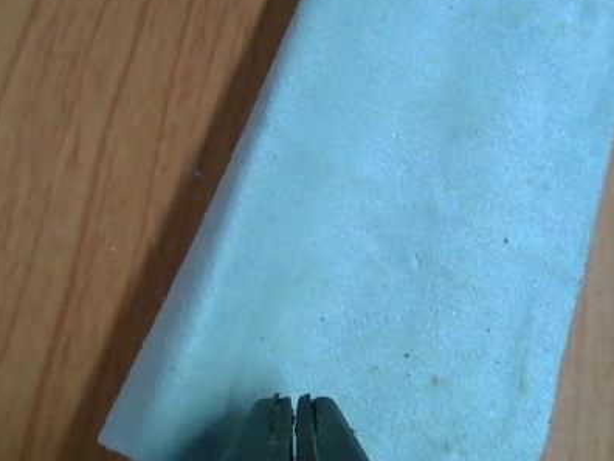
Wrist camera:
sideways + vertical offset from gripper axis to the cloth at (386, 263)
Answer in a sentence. Lining the jaws up with the cloth requires a translation of 0.016m right and 0.018m up.
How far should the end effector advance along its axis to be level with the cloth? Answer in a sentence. The cloth lies ahead of the gripper tips, along the gripper axis, by 0.024m.
